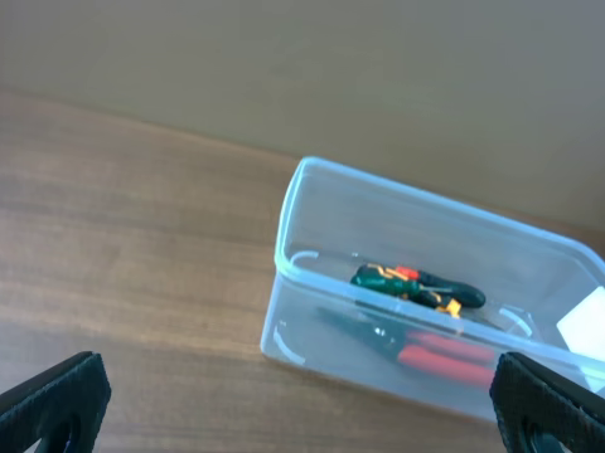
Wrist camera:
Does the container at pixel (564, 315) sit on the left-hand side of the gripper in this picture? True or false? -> false
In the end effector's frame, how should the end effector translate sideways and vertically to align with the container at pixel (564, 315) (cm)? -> right by 26 cm, down by 19 cm
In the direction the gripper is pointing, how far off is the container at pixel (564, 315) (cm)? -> around 26 cm
